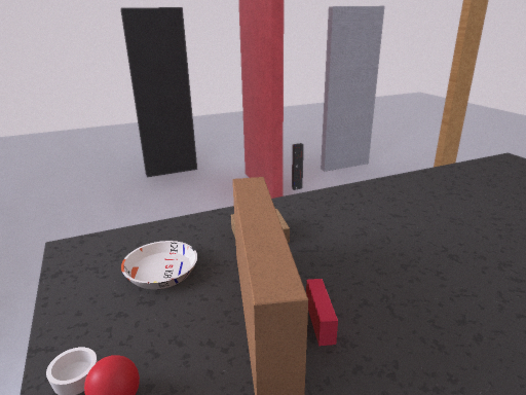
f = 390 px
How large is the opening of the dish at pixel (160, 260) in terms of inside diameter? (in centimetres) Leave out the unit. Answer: 8.2
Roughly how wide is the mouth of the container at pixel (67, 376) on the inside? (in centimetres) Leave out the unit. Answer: 3.1
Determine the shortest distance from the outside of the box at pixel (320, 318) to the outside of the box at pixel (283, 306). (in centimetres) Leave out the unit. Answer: 2.8
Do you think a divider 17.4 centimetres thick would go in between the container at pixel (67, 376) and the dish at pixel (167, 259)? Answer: no
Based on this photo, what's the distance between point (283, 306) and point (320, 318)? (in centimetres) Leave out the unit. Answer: 10.7
